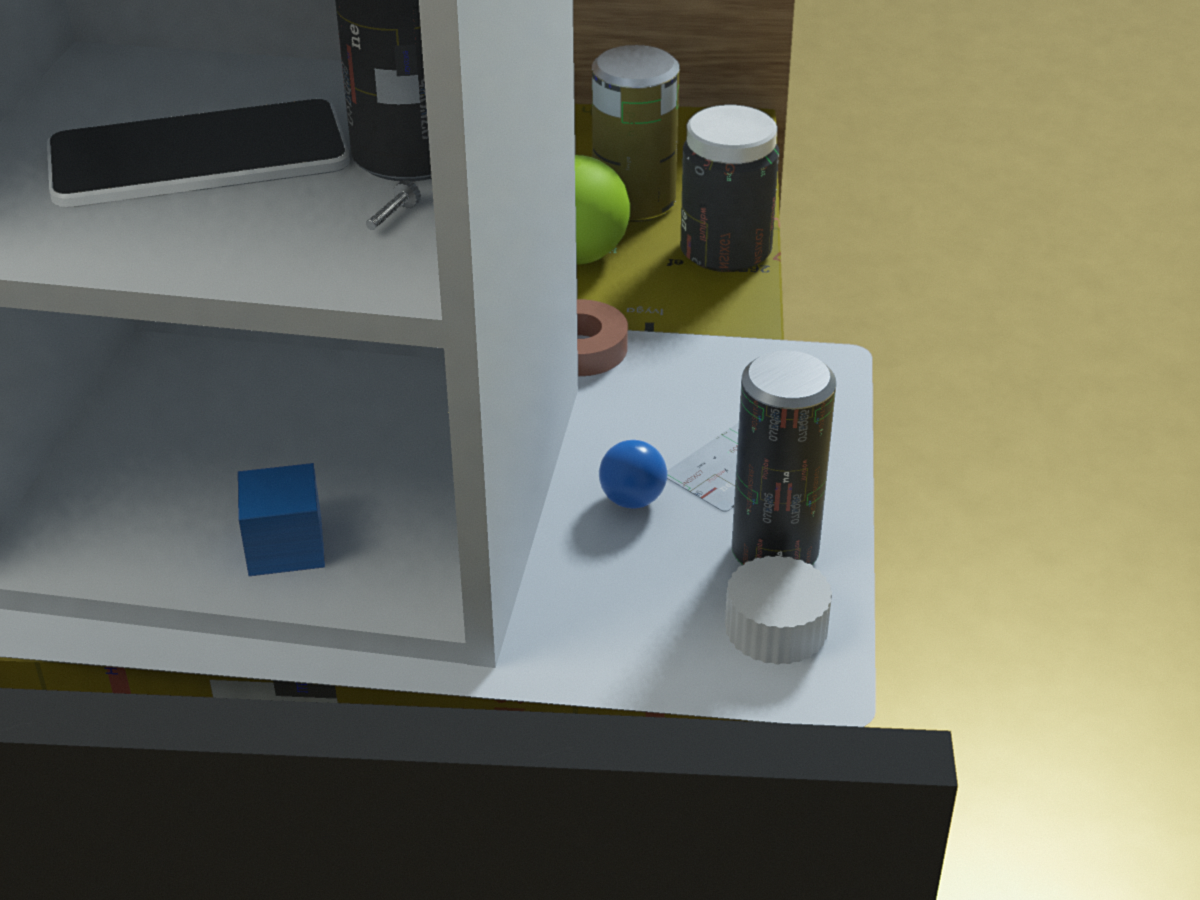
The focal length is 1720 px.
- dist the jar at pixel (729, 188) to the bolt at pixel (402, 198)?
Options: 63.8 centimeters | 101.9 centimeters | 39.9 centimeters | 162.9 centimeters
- 39.9 centimeters
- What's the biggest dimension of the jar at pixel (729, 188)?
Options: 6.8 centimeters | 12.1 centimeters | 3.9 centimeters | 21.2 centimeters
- 12.1 centimeters
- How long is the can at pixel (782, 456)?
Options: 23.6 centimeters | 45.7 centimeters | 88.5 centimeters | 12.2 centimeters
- 12.2 centimeters
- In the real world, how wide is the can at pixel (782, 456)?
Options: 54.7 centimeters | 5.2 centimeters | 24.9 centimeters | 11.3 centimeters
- 5.2 centimeters
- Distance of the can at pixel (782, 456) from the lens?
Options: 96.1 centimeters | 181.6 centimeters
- 96.1 centimeters
